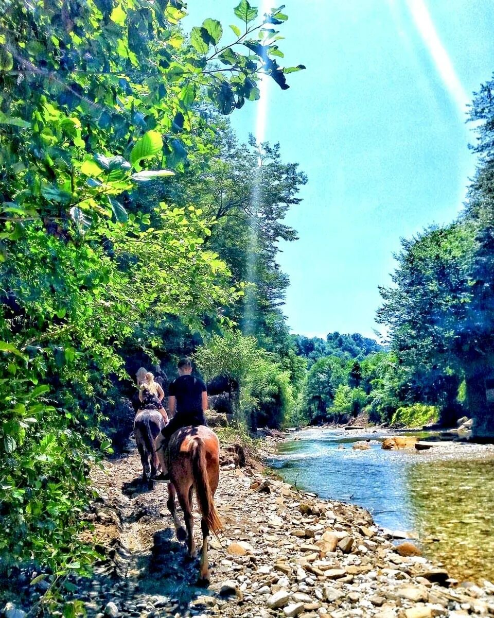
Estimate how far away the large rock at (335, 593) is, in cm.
447.3
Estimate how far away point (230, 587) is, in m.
4.512
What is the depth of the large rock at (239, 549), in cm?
570.3
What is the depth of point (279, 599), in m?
4.219
